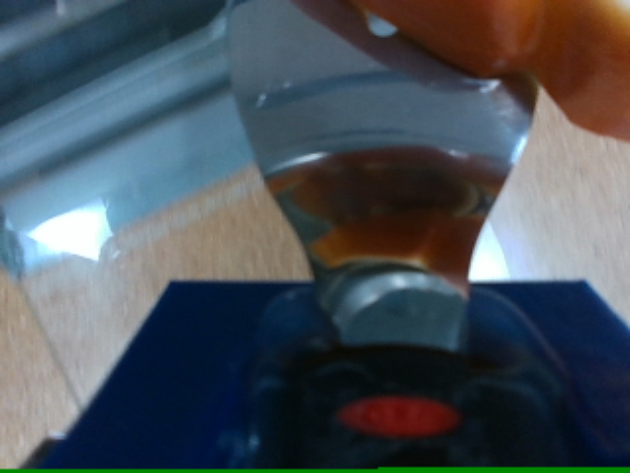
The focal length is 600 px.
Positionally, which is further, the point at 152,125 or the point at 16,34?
the point at 152,125

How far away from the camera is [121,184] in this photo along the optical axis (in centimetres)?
18.6

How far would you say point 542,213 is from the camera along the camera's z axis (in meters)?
0.255

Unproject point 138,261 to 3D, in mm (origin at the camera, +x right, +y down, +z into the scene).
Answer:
(-78, 11, 254)

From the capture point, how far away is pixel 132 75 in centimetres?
16.7

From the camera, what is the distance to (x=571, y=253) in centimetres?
25.3

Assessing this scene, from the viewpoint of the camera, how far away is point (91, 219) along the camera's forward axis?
190 millimetres

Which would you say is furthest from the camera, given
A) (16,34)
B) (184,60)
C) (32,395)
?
(32,395)

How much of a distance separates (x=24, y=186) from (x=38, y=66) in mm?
49

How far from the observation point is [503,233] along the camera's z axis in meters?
0.254

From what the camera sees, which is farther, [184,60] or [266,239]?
[266,239]

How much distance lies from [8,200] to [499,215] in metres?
0.183

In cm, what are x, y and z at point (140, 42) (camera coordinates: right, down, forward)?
(-4.8, -5.0, 15.8)

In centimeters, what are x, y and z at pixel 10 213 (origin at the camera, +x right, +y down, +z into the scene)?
(-9.5, -0.7, 18.4)

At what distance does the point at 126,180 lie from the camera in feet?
0.612

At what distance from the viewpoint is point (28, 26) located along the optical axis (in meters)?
0.131

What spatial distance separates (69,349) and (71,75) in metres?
0.136

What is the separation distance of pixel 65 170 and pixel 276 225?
0.094 meters

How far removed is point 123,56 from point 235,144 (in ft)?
0.141

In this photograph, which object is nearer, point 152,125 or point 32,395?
point 152,125

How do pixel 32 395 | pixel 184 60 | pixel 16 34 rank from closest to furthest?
pixel 16 34
pixel 184 60
pixel 32 395

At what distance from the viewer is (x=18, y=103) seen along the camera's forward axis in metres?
0.154
